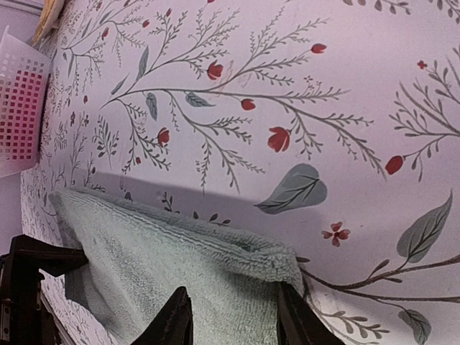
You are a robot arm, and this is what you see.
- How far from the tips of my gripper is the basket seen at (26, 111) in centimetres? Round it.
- The basket is 41cm away.
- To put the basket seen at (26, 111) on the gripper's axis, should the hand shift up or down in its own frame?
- Go up.
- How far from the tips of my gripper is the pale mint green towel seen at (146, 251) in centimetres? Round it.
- The pale mint green towel is 7cm away.
